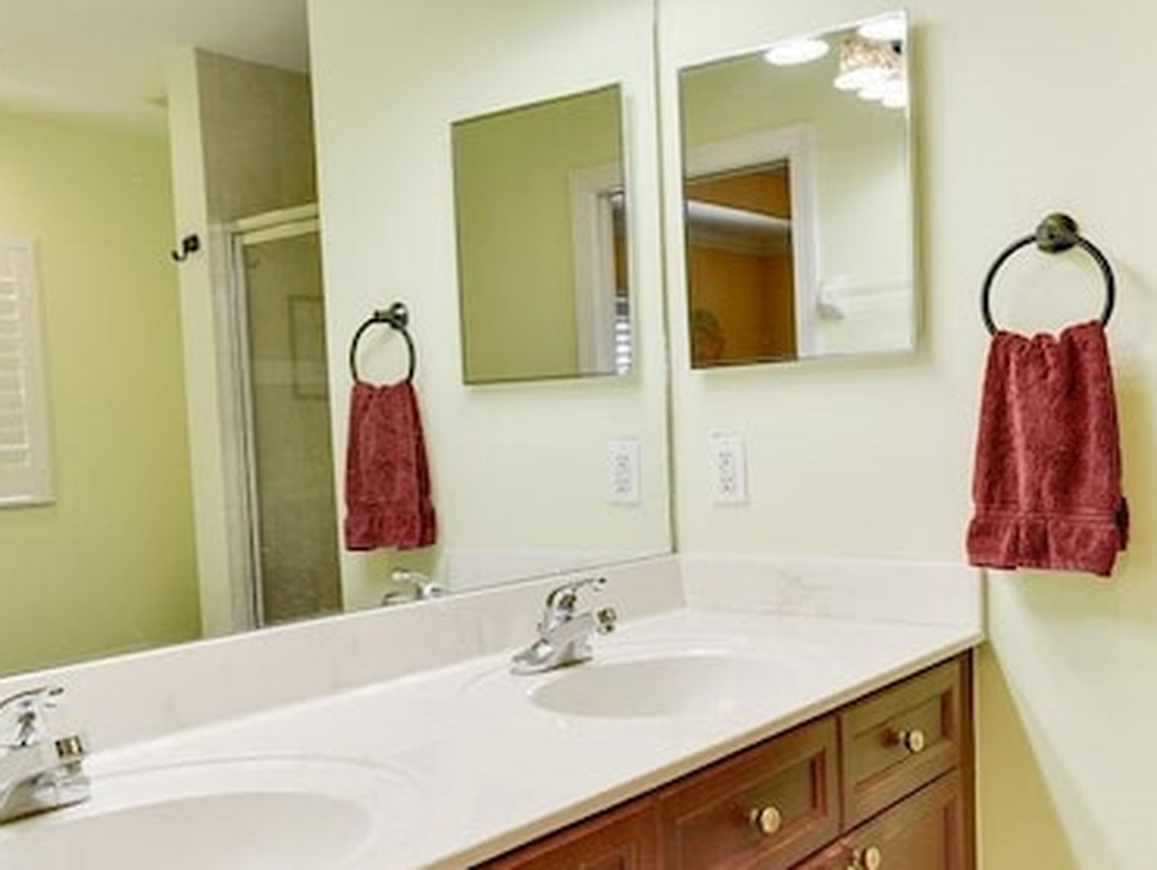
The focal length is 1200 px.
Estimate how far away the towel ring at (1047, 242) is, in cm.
168.2
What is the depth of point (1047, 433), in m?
1.669
